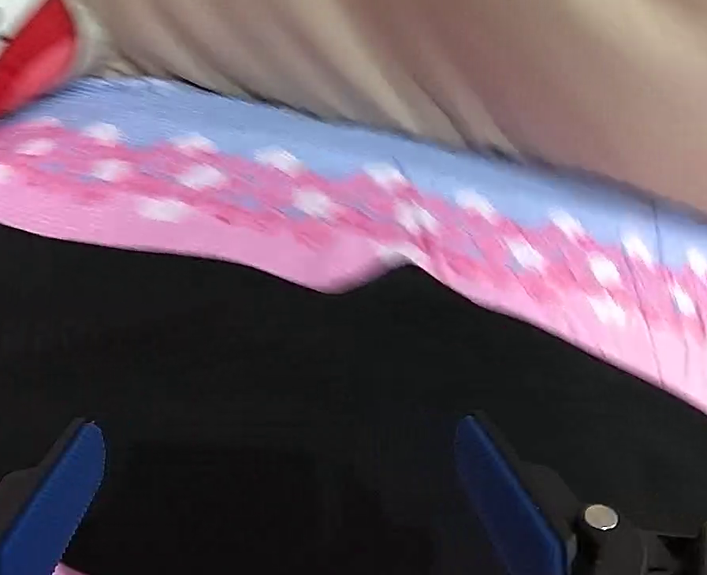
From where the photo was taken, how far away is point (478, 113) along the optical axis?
1.414 ft

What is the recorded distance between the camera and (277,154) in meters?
0.444

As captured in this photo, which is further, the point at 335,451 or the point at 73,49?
the point at 73,49

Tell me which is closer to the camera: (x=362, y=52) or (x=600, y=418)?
(x=600, y=418)

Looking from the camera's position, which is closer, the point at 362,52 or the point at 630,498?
the point at 630,498

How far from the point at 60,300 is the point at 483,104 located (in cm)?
38.6

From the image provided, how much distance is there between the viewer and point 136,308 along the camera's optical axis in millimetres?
259

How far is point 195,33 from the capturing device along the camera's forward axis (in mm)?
428

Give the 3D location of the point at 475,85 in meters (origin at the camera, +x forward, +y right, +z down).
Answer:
(0.404, 0.116, -0.180)

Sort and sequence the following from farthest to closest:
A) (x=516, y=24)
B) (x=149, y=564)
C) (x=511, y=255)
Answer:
(x=511, y=255)
(x=516, y=24)
(x=149, y=564)

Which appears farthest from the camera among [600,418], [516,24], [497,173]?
[497,173]

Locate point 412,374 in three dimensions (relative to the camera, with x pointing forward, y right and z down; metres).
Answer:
(0.272, 0.034, 0.049)

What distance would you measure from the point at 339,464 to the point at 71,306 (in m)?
0.178

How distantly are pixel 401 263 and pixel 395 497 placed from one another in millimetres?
159

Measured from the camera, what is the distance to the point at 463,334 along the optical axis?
0.297m

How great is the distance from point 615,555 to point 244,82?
1.656 ft

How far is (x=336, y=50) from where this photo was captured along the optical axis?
413mm

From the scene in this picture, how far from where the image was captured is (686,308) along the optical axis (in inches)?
15.66

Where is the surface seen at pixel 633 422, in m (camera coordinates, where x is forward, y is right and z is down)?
(0.278, 0.191, 0.088)

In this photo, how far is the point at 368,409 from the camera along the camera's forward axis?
250mm

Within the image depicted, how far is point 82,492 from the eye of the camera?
0.298ft

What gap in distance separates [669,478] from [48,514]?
331 mm

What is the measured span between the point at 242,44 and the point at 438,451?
404 mm
